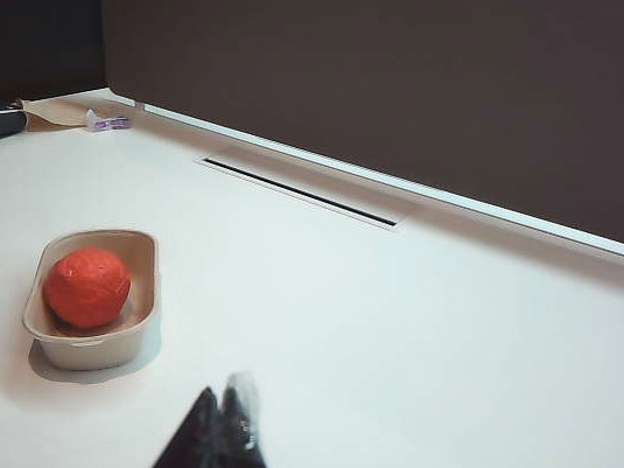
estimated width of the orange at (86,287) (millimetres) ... 75
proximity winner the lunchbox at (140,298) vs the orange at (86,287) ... orange
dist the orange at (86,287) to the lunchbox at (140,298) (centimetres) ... 9
